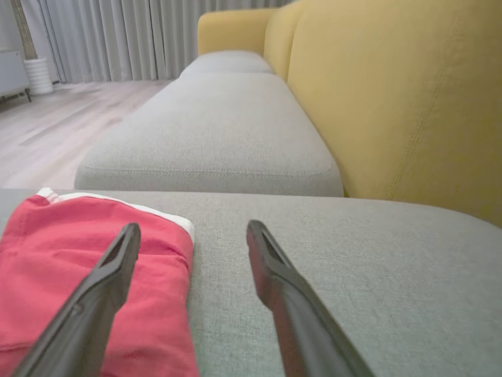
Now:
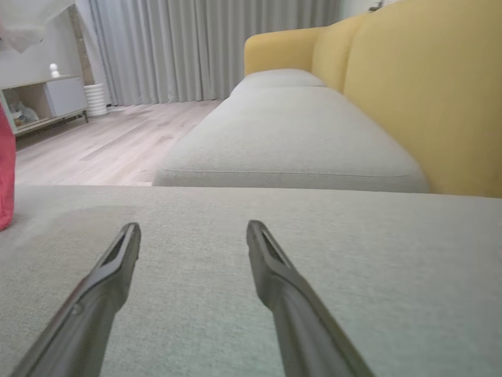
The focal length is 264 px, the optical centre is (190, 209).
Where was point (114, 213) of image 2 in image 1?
out of view
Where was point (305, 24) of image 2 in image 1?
[259, 2]
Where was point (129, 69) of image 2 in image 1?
[77, 42]
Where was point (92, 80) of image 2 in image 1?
[34, 54]
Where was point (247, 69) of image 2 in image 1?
[200, 49]
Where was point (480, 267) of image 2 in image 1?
[342, 291]
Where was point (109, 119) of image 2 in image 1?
[55, 98]
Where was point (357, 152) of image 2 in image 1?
[277, 150]
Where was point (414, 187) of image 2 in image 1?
[327, 186]
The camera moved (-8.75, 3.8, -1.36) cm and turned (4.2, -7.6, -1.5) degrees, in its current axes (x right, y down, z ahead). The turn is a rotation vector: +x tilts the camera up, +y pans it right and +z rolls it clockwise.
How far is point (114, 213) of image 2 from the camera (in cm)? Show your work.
In image 1: out of view, so can't triangulate
Depth by eye ≈ 33.7 cm
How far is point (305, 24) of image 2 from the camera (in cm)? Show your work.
In image 1: (259, 2)
Lens distortion: small
Without the rotation = (259, 2) rotated by (-4.2, 7.6, 1.5) degrees = (298, 26)
Disparity in x = 298 − 305 = -7 px, too small to triangulate
Depth by eye ≈ 286.5 cm
